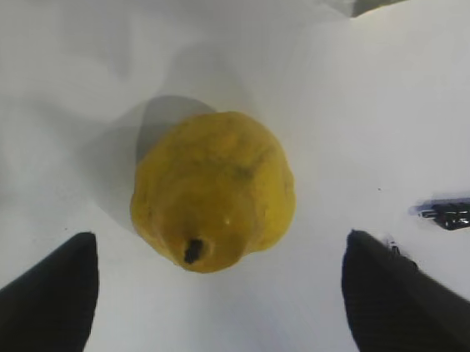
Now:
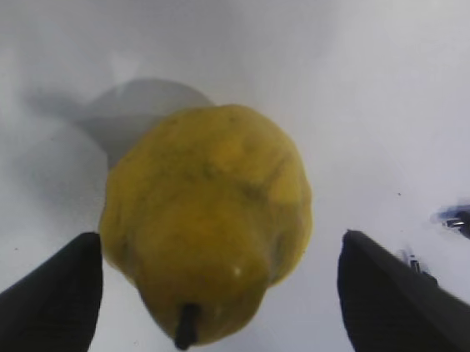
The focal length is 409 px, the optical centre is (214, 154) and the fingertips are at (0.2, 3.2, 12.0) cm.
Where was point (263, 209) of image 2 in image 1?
[250, 183]
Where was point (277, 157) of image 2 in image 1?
[262, 148]
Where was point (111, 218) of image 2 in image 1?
[140, 195]
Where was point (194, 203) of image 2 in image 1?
[198, 177]
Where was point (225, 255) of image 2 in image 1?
[219, 208]
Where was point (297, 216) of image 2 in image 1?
[279, 193]
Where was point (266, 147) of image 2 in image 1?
[254, 141]
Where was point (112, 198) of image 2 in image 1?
[141, 181]
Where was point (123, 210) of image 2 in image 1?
[149, 188]
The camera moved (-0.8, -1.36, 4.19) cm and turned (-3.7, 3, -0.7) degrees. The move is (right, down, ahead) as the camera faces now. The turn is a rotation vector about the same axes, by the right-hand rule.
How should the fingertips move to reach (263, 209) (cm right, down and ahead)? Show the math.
Match in image 1: (250, 183)
Lens distortion: small
Without the rotation = (250, 183) rotated by (3.7, -3, 0.7) degrees = (228, 157)
Parallax in y = 157 - 209 = -52 px
Pixels from centre = 157 - 154 = 3 px
Depth = (focal length · move down - pixels from centre · move ahead) / parallax = (409 · (-1.36) - 3 · 4.19) / (-52) = (-556.24 - 12.57) / (-52) = -568.81 / (-52) = 10.9 cm
Right of the camera = (x - centre x) · depth / focal length = (263 - 214) · 10.9 / 409 = 1.3 cm
Down from the camera = (y - centre y) · depth / focal length = (209 - 154) · 10.9 / 409 = 1.5 cm
From the fingertips = (right, down, depth) - fingertips = (1.3, 1.5, 10.9) - (0.2, 3.2, 12.0) = (1.1, -1.7, -1.1) cm
Between the fingers? no
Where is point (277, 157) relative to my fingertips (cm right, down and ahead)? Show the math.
Match in image 1: (262, 148)
Lens distortion: small
Without the rotation = (262, 148) rotated by (3.7, -3, 0.7) degrees = (241, 122)
Parallax in x = 241 - 277 = -36 px
Pixels from centre = 241 - 214 = 27 px
Depth = (focal length · move right - pixels from centre · move ahead) / parallax = (409 · (-0.8) - 27 · 4.19) / (-36) = (-327.2 - 113.13) / (-36) = -440.33 / (-36) = 12.2 cm
Right of the camera = (x - centre x) · depth / focal length = (277 - 214) · 12.2 / 409 = 1.9 cm
Down from the camera = (y - centre y) · depth / focal length = (157 - 154) · 12.2 / 409 = 0.1 cm
From the fingertips = (right, down, depth) - fingertips = (1.9, 0.1, 12.2) - (0.2, 3.2, 12.0) = (1.7, -3.1, 0.2) cm
Between the fingers? no
